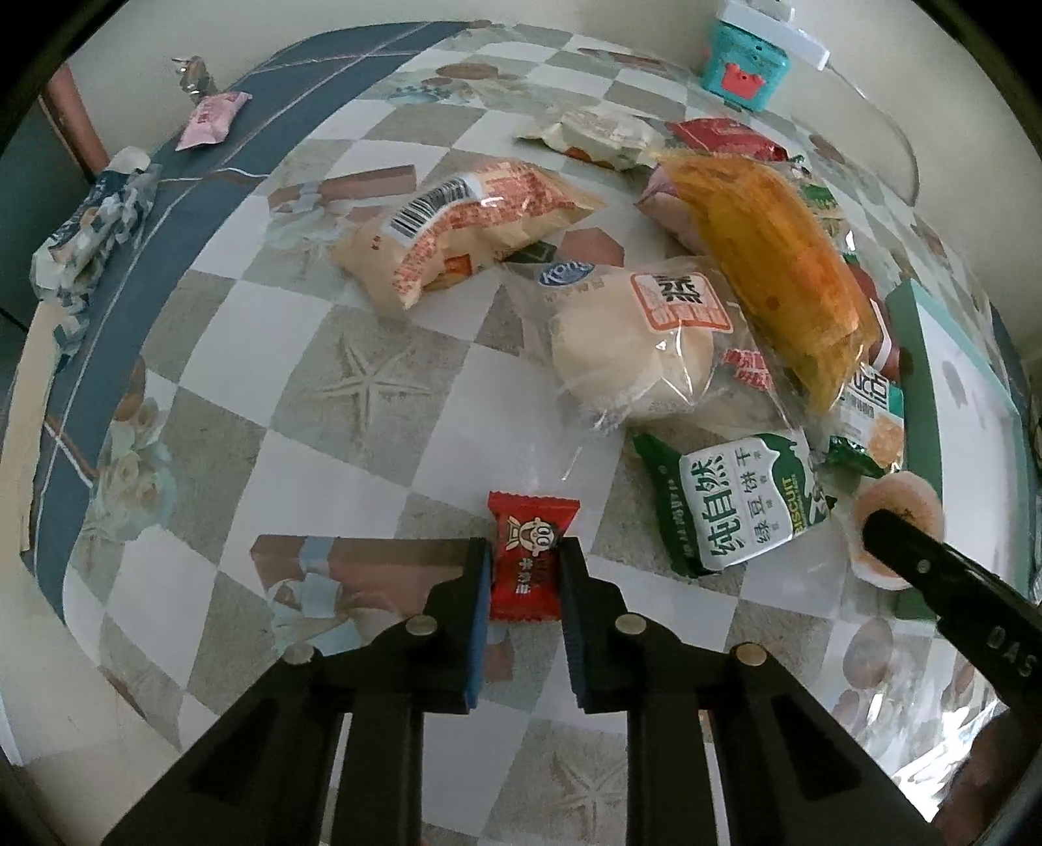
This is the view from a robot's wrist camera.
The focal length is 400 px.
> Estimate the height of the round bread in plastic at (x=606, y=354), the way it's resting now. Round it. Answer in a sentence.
It's 5 cm tall.
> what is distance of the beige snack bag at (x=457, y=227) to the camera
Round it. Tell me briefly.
Roughly 13 cm.
